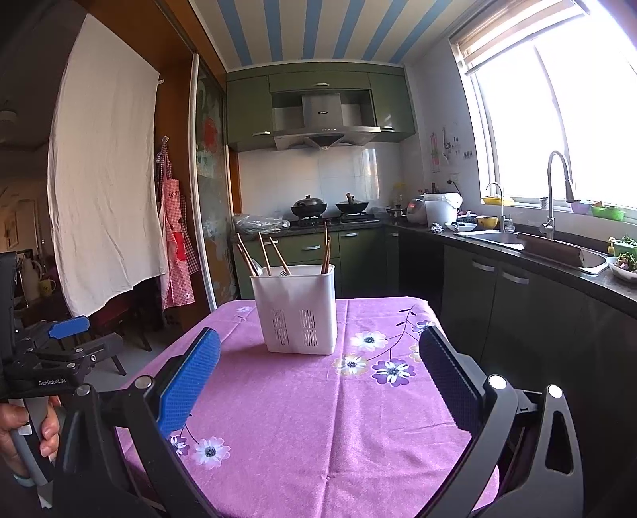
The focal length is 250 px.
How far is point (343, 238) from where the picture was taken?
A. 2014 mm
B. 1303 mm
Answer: A
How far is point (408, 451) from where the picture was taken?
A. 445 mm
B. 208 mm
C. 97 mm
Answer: B
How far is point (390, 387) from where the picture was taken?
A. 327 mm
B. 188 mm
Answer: A
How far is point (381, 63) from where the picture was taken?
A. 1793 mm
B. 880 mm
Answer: A
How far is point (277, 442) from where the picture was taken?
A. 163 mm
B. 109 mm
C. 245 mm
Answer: C
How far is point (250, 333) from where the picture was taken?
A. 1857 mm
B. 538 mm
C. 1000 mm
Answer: B
